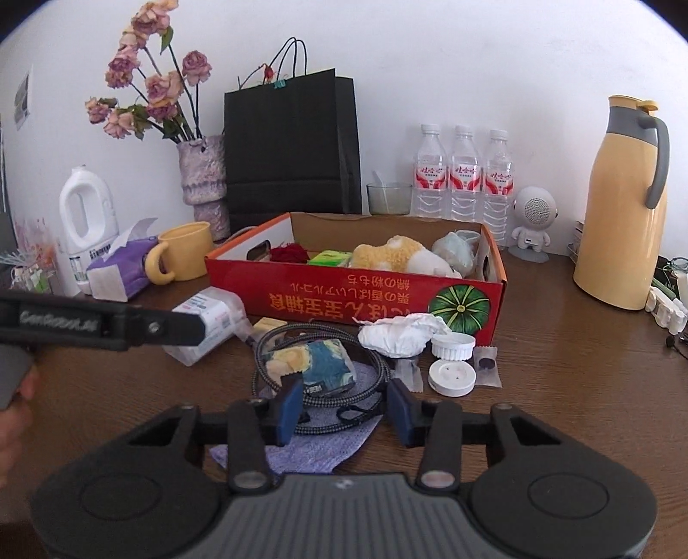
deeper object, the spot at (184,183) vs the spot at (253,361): The spot at (184,183)
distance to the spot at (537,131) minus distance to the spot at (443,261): 0.076 m
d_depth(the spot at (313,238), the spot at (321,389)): 0.313 m
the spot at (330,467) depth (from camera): 0.177 m
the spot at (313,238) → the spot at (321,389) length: 0.364 m
